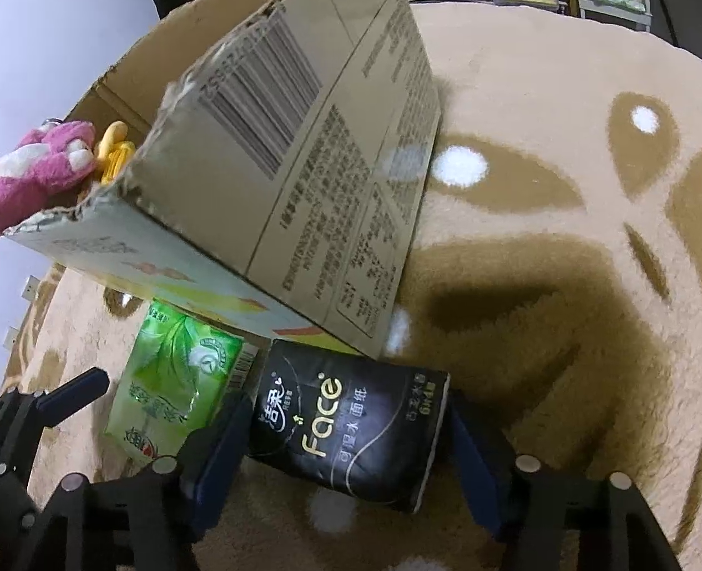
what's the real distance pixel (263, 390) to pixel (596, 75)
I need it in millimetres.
Straight line: 268 mm.
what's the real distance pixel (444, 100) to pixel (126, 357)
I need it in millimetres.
Straight line: 258 mm.
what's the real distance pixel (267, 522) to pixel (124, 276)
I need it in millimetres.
Straight line: 111 mm.
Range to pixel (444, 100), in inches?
Its depth is about 7 in.
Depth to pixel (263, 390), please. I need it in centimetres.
11 cm or so.
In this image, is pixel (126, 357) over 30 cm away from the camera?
nope
